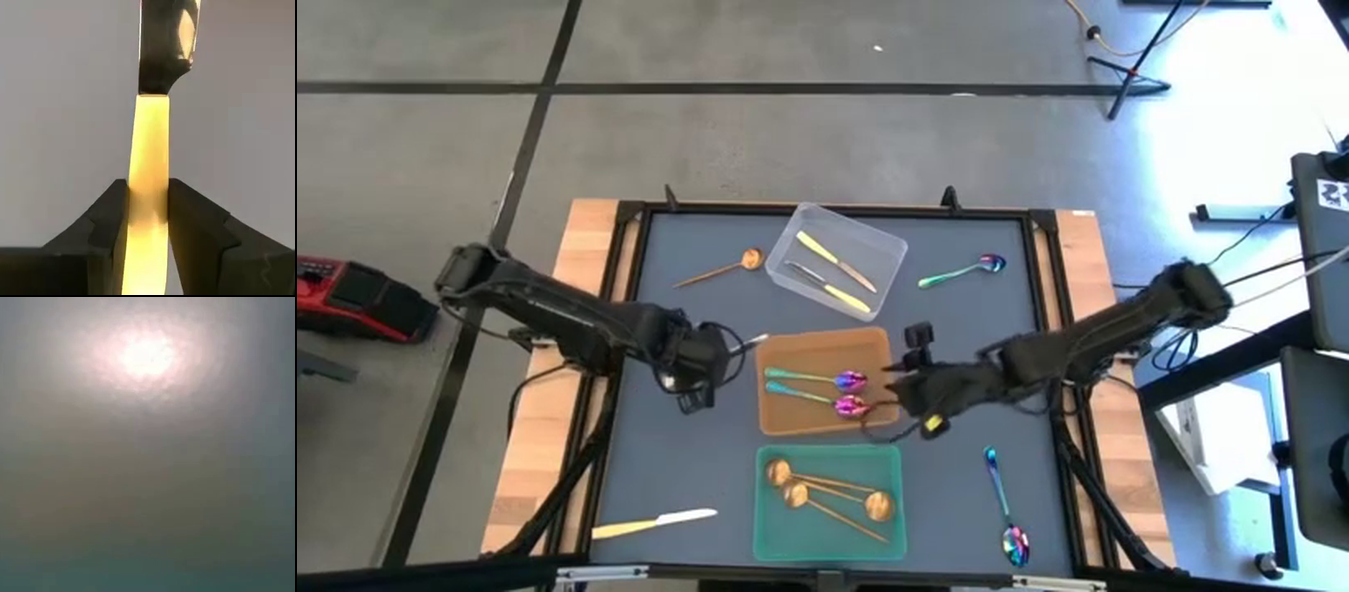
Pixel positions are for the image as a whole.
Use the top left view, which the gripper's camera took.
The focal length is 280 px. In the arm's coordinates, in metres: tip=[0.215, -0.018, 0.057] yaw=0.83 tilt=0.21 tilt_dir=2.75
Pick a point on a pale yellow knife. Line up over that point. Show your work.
Pale yellow knife: at (149, 170)
Where the gripper would land: (145, 190)
Gap right in the image ≈ 0.001 m
Gap up in the image ≈ 0.011 m
Image right, in the arm's axes = (cos(yaw), sin(yaw)) = (cos(0.83), sin(0.83)) = (0.675, 0.738)
Image up, in the arm's axes = (-sin(yaw), cos(yaw)) = (-0.738, 0.675)
Move = gap right · image right + gap up · image up = 0.001 · (0.675, 0.738) + 0.011 · (-0.738, 0.675) = (-0.007, 0.008) m
New position = tip + move = (0.215, -0.018) + (-0.007, 0.008) = (0.208, -0.010) m
Length of the move = √((-0.007)² + 0.008²) = 0.011 m
Lined up already (within 0.02 m)? 0.011 < 0.02, so yes
